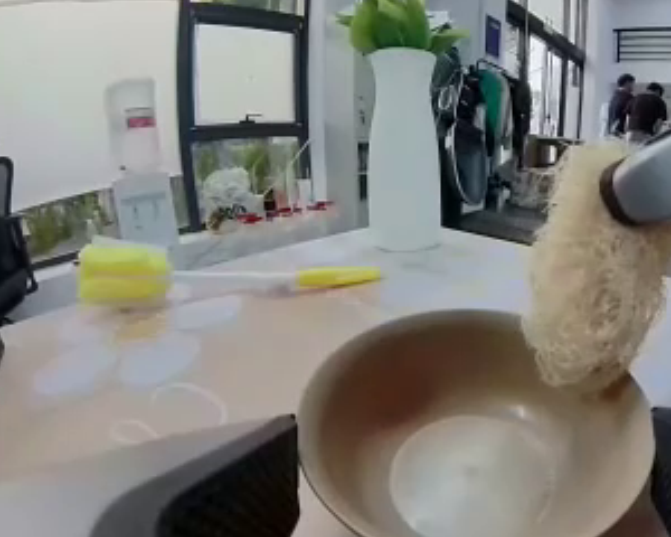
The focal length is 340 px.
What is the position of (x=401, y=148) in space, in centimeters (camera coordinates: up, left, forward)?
(13.9, -7.0, 37.5)

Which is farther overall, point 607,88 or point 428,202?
point 607,88

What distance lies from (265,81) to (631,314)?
9.669 ft

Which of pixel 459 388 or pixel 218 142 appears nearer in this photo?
pixel 459 388

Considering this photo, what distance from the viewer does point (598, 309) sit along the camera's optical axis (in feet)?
0.288

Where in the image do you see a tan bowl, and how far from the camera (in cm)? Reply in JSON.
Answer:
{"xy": [473, 448], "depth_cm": 12.5}

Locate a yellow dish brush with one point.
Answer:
(186,271)

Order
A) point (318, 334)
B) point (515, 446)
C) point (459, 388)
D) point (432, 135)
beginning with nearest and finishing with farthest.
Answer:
point (515, 446)
point (459, 388)
point (318, 334)
point (432, 135)

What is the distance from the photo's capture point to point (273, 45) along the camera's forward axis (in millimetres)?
2488

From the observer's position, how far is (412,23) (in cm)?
30.9

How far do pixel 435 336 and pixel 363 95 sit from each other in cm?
235.0

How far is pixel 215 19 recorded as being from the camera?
87.08 inches

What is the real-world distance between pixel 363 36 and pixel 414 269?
0.876 ft

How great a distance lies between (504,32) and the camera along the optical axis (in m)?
3.221

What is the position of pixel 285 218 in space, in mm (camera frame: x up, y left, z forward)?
(352, 360, 2497)

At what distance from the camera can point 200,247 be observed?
227.6 centimetres

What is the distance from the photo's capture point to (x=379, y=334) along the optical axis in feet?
0.477

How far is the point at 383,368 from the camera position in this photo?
0.474 ft

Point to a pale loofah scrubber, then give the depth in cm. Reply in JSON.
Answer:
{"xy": [589, 276], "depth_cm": 9.0}

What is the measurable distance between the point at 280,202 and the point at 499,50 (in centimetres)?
315.8
